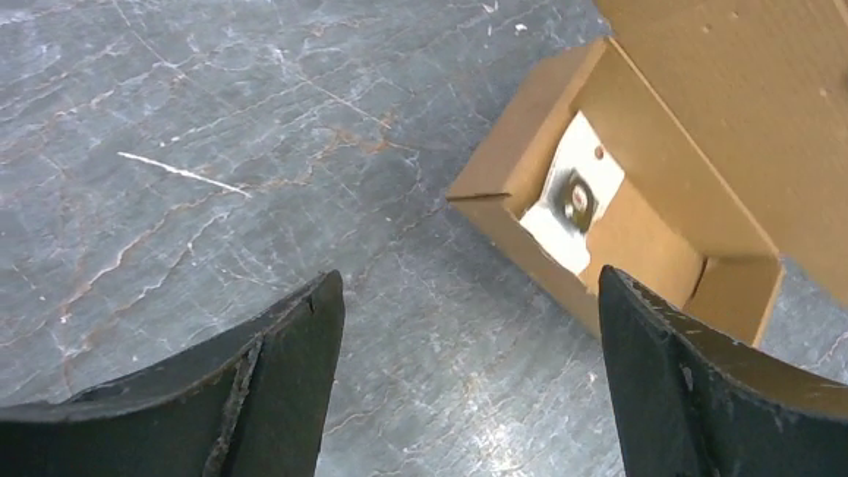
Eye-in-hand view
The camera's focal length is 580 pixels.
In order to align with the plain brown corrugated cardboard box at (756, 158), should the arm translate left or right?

Right

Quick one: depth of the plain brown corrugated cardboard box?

Roughly 27.3 centimetres

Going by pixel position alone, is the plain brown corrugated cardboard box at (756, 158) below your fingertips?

No

